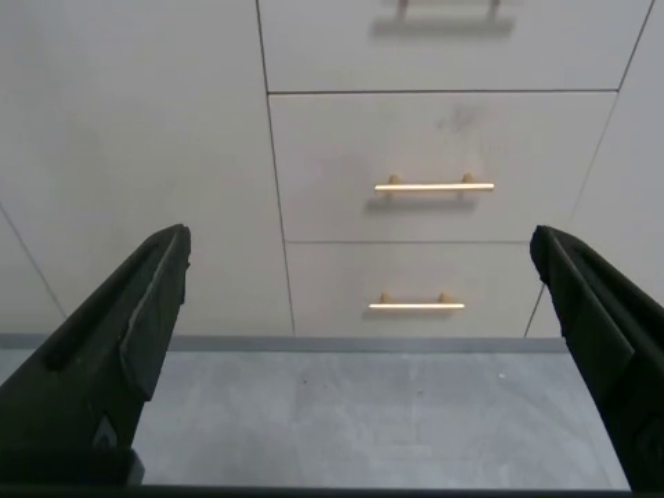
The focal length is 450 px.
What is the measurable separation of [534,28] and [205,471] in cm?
75.6

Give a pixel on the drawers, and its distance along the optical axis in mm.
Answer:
(444, 139), 576 mm

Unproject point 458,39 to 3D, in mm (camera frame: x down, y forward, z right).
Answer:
(-232, 496, 140)

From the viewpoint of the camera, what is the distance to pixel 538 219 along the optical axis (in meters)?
0.664

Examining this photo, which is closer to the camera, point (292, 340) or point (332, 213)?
point (332, 213)

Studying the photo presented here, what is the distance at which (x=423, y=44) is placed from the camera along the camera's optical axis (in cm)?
49.9

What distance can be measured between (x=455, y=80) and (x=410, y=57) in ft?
0.207

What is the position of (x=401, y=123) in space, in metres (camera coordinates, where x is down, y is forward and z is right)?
(-0.155, 0.560, 0.087)

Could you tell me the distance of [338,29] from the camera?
0.486 meters

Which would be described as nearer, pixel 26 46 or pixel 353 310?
pixel 26 46

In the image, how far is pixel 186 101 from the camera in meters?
0.538

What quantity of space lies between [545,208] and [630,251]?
18.5 cm

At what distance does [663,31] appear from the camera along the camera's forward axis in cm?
49.7

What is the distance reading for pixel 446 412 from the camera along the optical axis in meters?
0.771

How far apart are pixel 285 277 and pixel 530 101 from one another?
0.433 m

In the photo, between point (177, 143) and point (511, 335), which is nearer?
point (177, 143)

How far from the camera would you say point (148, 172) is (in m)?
0.604

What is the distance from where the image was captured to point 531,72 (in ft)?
1.715
